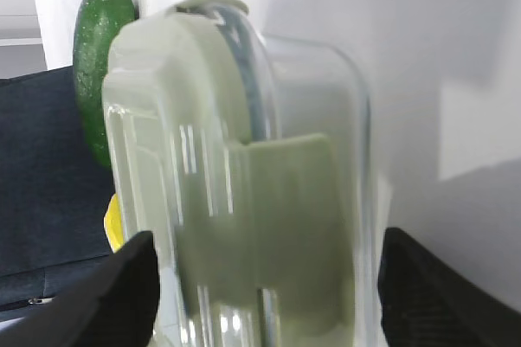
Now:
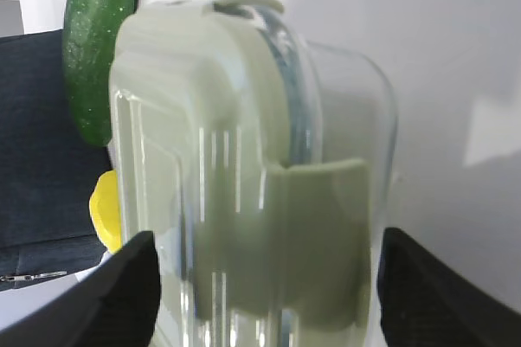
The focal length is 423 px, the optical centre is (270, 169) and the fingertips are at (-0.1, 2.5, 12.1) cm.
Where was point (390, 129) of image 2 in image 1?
[362, 115]
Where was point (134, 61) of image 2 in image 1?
[119, 75]
